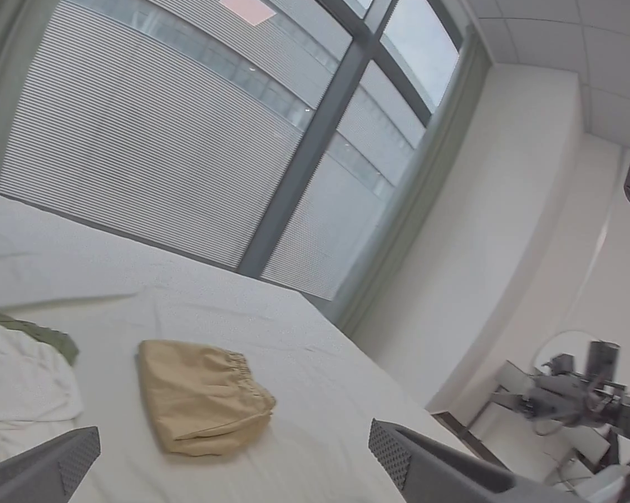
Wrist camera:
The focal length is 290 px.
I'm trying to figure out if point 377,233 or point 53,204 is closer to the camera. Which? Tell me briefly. Of point 53,204 and point 377,233, the one nearer the lens is point 53,204.
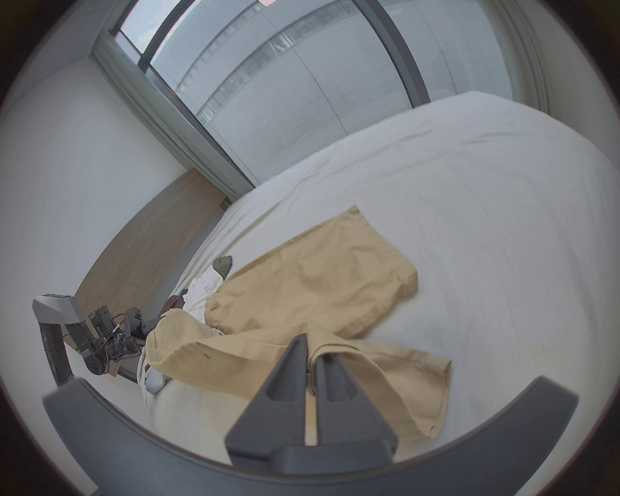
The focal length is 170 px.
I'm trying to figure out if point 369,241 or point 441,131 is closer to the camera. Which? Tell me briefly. Of point 441,131 and point 369,241, the one nearer the lens is point 369,241.
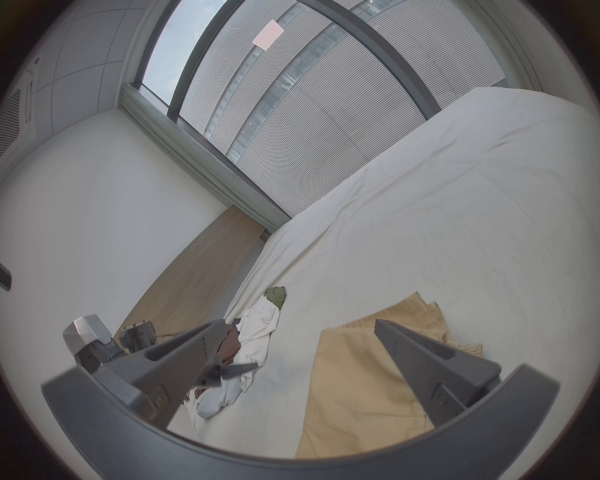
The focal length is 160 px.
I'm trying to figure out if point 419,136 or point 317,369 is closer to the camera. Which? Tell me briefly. Of point 317,369 and point 419,136, the one nearer the lens is point 317,369.
